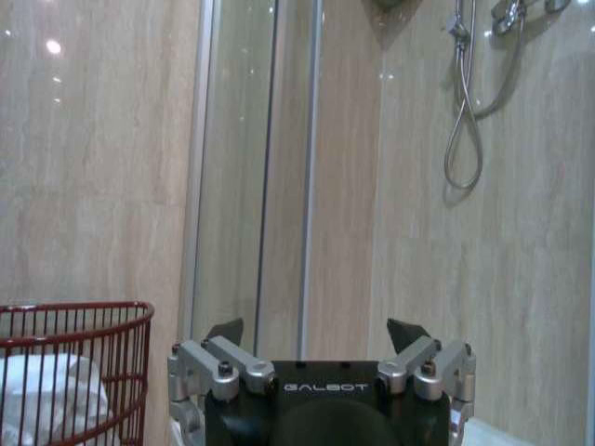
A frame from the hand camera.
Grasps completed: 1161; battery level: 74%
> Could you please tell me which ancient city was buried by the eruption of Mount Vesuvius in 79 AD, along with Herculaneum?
The city of Pompeii was buried by that eruption.
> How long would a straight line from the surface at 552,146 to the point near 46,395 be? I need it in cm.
My estimate is 137 cm.
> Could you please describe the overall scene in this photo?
The photo shows a bathroom with glossy beige wall panels and a metal-framed glass shower enclosure. A shower hose hangs on the wall at the upper right, and a dark red wire basket holding something white stands at the lower left. A black and silver robotic gripper is visible at the bottom.
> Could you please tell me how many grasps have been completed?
1161 grasps have been completed.
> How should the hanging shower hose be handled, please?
Gently, without kinking or yanking it.
